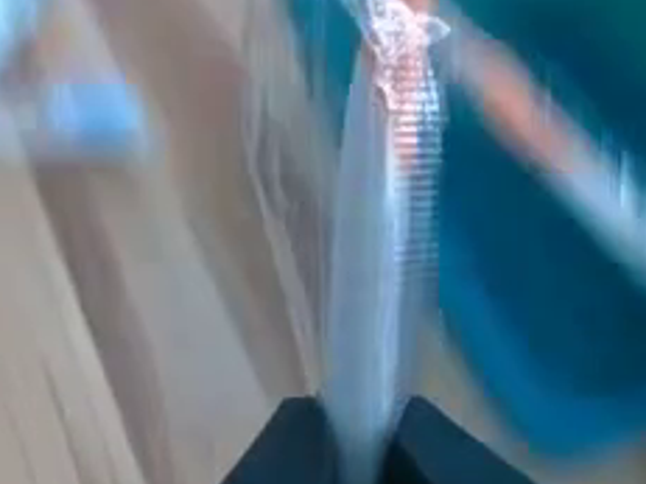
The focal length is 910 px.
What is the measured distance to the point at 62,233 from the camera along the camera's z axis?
310 millimetres

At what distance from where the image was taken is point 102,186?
0.319 m

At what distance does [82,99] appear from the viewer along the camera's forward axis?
0.339 metres

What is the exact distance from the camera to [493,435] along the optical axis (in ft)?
0.874

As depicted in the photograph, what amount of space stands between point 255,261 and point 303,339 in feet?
0.108

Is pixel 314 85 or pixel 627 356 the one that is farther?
pixel 314 85

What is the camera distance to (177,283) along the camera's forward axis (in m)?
0.298

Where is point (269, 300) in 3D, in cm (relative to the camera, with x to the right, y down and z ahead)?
(-1.8, 1.9, 29.3)

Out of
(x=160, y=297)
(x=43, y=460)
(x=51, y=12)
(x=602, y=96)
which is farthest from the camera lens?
(x=51, y=12)

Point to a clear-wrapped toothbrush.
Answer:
(370, 138)

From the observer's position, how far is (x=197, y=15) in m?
0.358

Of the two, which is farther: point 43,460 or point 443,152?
point 443,152

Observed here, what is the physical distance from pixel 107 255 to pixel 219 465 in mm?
84

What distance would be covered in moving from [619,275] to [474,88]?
7.6 cm

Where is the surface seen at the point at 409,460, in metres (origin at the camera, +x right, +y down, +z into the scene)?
(0.008, 0.020, 0.085)

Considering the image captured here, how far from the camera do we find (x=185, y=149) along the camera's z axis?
0.326 metres

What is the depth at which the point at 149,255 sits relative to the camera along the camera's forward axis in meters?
0.304
